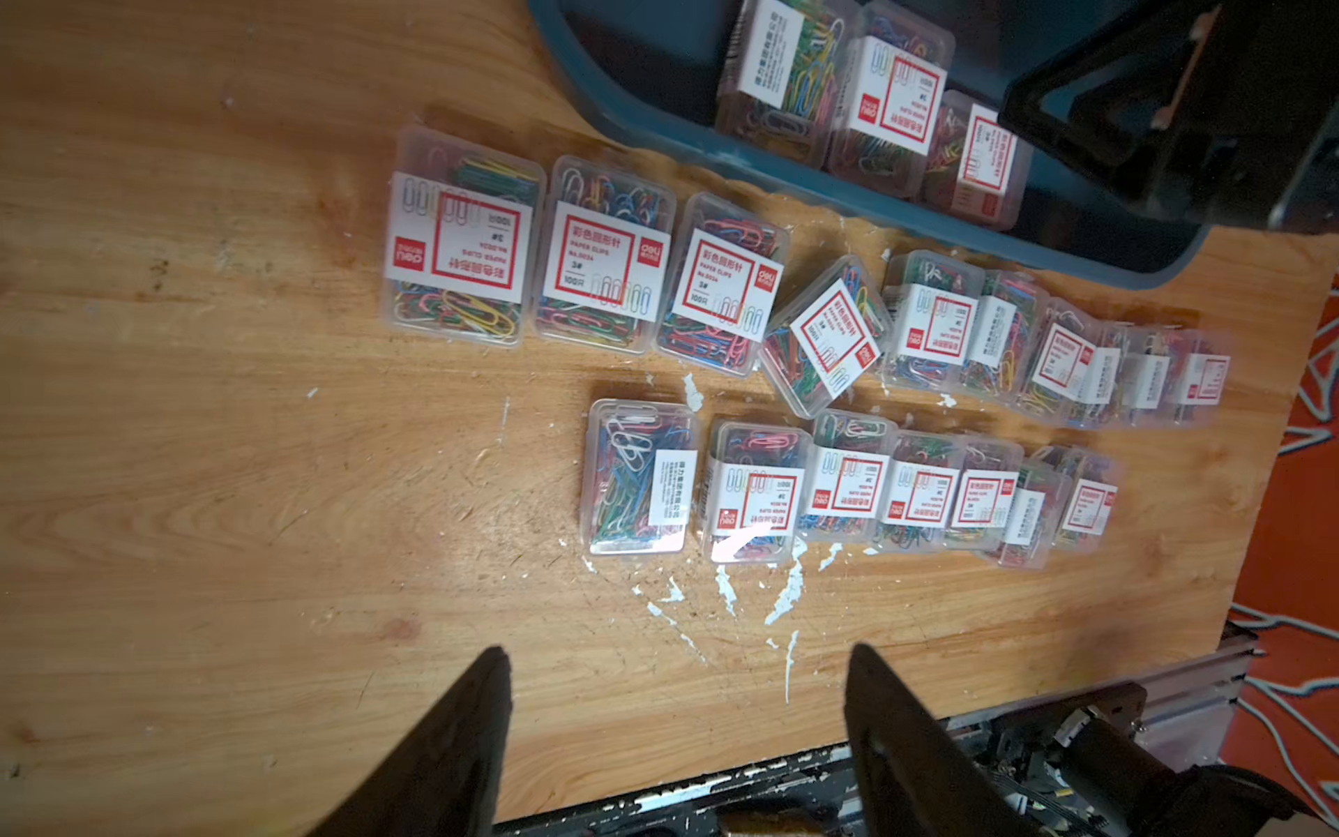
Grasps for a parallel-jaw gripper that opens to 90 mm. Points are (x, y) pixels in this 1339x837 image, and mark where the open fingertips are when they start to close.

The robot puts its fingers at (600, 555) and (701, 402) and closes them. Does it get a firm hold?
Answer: Yes

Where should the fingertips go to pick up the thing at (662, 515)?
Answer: [[580, 549], [628, 379]]

